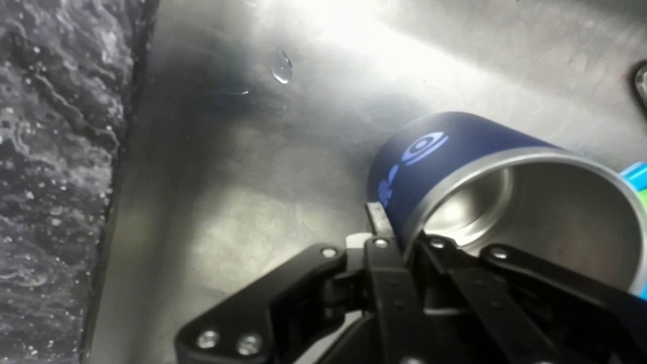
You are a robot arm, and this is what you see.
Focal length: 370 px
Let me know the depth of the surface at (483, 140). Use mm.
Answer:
around 135 mm
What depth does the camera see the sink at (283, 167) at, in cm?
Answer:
around 26.0 cm
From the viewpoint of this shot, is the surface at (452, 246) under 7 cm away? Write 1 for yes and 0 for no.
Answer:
0
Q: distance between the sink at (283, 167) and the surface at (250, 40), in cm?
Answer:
around 8.4 cm
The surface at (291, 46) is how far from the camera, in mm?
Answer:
around 233 mm
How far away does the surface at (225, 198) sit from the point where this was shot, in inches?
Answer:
around 10.4 in
